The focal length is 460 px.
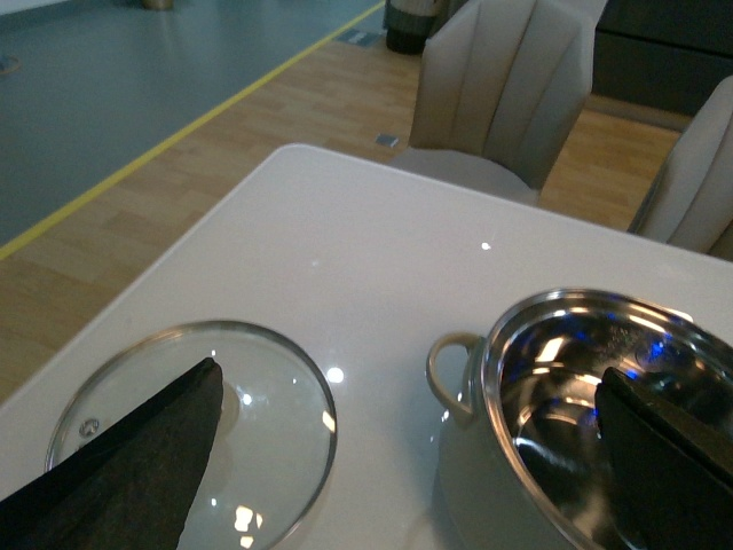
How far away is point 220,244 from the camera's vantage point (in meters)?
0.590

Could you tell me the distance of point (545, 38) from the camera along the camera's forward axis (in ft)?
3.846

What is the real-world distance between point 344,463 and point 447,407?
0.409 feet

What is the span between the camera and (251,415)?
0.415 meters

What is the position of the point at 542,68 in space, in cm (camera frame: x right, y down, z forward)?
(47.4, -57.1, 121.5)

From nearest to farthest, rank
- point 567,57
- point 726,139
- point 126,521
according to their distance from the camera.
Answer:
1. point 126,521
2. point 726,139
3. point 567,57

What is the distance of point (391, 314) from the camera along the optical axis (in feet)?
1.753

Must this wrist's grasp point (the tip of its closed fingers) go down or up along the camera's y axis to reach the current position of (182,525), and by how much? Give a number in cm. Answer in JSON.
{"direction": "down", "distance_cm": 2.5}

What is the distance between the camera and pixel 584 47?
1116 mm

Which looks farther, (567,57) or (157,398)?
(567,57)

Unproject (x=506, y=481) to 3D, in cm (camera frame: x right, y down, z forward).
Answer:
(8.6, 12.2, 27.7)

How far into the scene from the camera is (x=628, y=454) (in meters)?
0.089

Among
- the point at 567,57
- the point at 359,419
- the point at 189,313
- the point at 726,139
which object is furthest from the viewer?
the point at 567,57

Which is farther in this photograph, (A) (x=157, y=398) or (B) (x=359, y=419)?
(B) (x=359, y=419)

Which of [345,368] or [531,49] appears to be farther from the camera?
[531,49]

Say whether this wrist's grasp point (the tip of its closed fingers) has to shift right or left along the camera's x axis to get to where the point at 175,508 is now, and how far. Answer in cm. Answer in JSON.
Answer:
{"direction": "left", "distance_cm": 4.3}

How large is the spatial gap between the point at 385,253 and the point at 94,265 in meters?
1.267

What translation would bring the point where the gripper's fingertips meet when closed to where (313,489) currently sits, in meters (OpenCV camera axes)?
(-0.052, 0.149, 0.272)

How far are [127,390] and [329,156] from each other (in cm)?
51.8

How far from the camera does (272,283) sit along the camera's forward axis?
0.549m

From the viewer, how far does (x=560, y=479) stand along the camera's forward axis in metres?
0.370

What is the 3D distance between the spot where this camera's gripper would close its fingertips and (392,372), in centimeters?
37.7

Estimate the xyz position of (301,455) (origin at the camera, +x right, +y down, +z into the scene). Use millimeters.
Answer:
(-55, 150, 393)

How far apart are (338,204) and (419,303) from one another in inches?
8.88

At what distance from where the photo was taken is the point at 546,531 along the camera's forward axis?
0.838 feet

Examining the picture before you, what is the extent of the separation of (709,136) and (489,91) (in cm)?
59.7

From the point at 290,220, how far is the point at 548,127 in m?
0.922
